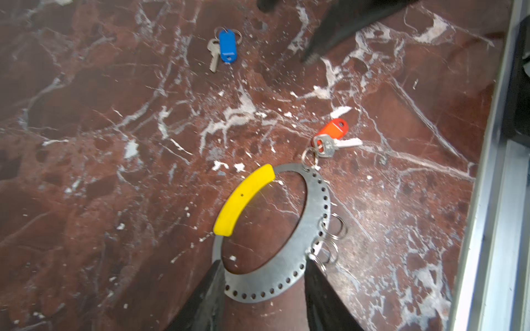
Suppose the camera faces due south. Is the blue key @ (226, 45) on the east or west side of the red-orange key @ (332, 132)?
Options: west | east
-> east
From the camera's view, is the claim 'the red-orange key @ (332, 132) is not right of the blue key @ (226, 45)' mistaken?
Options: no | yes
-> yes
